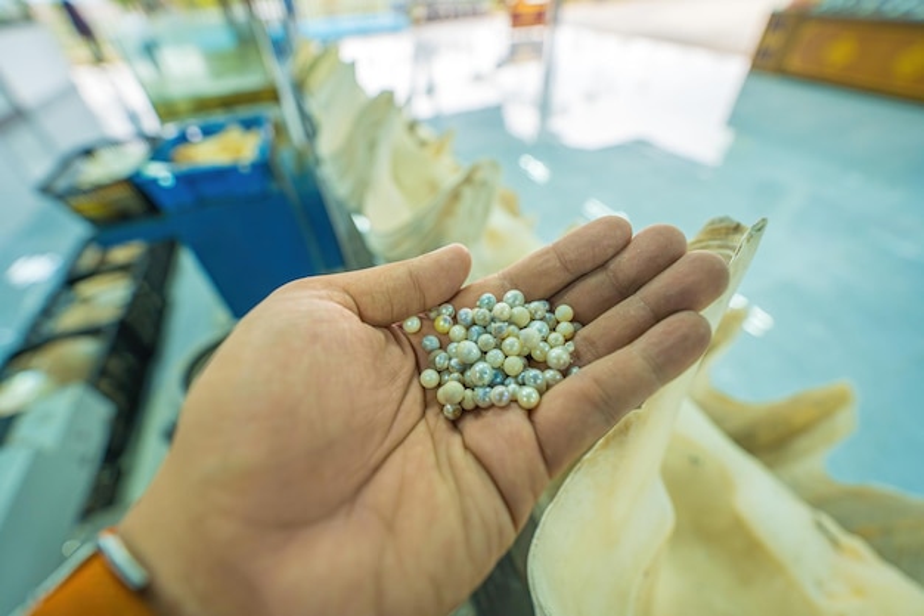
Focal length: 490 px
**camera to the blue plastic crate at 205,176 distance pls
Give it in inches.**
I'd estimate 44.7 inches.

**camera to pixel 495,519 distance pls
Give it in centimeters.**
Close to 46.3 centimeters.

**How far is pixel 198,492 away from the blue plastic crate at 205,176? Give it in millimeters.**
I get 948 millimeters.

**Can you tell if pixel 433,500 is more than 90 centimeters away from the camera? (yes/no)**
No.

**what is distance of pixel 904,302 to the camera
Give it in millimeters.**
1333 millimeters, roughly.

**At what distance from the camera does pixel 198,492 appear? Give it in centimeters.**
Approximately 39.8 centimeters.

